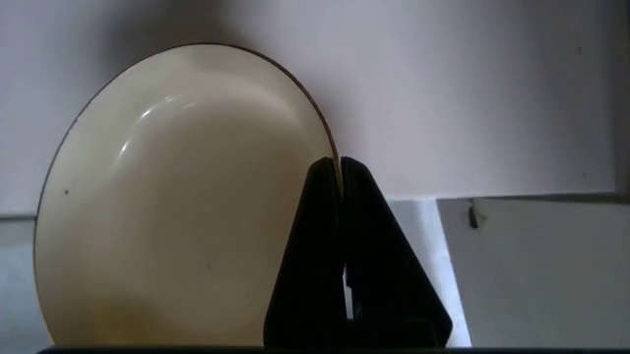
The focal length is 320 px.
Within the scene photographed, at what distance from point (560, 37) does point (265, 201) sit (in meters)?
0.210

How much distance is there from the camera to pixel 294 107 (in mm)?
144

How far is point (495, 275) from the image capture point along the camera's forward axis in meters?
0.377

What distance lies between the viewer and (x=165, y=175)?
0.163m

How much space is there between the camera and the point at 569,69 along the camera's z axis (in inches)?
7.89

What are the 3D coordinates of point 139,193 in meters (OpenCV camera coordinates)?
(-0.088, 0.009, 0.163)

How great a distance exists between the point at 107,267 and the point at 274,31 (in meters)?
0.164

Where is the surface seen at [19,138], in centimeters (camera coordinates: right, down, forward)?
(-19.1, -2.5, 20.8)

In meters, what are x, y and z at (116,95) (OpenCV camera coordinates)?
(-0.094, -0.039, 0.153)

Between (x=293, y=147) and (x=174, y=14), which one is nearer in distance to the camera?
(x=293, y=147)

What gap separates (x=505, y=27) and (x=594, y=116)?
8.0 centimetres

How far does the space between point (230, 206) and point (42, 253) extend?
8.7 centimetres

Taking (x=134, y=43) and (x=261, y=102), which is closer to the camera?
(x=261, y=102)

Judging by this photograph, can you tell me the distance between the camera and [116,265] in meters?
0.157

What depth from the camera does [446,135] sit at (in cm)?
20.8

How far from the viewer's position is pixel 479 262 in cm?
40.9

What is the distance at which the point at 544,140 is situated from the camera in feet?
0.668

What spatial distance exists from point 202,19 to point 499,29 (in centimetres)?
18.8

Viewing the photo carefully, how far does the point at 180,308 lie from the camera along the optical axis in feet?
0.508

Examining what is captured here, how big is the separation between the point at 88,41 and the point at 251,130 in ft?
0.453

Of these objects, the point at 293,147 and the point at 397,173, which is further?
the point at 397,173
